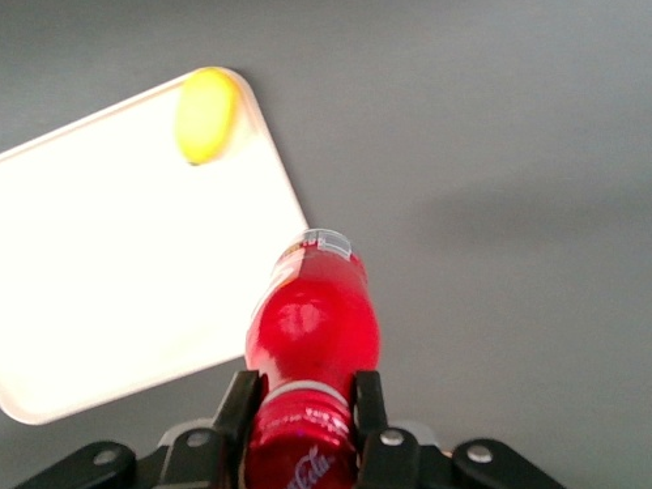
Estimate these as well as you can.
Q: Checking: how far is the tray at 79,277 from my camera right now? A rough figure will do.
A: Estimated at 49 centimeters.
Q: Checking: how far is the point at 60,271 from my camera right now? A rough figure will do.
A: Estimated at 49 centimeters.
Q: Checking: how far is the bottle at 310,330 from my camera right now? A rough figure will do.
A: Estimated at 16 centimeters.
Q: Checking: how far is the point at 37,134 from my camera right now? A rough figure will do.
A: Estimated at 46 centimeters.
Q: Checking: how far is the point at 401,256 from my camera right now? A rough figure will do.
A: Estimated at 48 centimeters.
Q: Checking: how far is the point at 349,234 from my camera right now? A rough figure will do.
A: Estimated at 48 centimeters.
